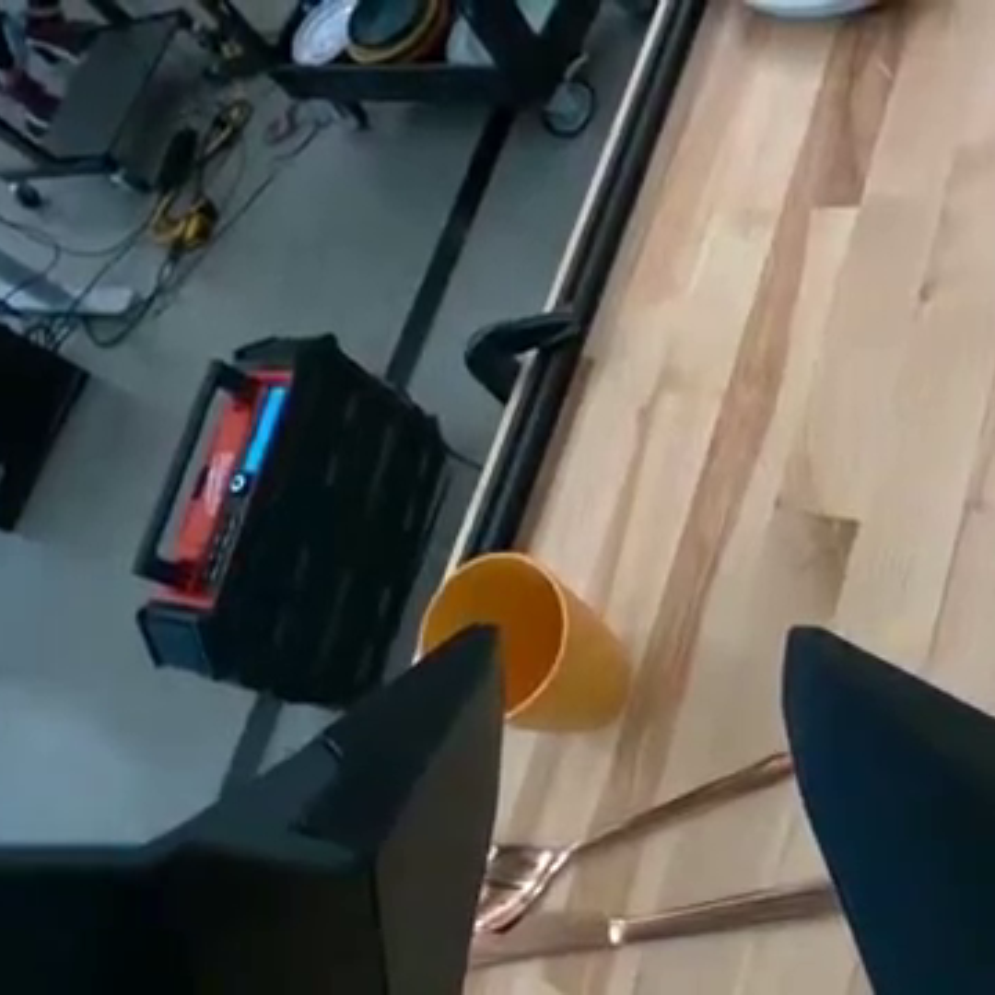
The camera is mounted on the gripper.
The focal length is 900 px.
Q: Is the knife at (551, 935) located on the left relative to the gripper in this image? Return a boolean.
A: True
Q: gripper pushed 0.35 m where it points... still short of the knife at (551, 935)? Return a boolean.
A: False
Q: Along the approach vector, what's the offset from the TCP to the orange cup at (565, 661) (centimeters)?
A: 24.9
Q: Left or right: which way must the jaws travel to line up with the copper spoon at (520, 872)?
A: left
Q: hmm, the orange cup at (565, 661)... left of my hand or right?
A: left
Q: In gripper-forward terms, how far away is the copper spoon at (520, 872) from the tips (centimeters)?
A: 27.7
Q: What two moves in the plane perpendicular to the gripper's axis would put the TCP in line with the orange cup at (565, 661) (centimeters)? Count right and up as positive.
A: [-1.0, -14.3]
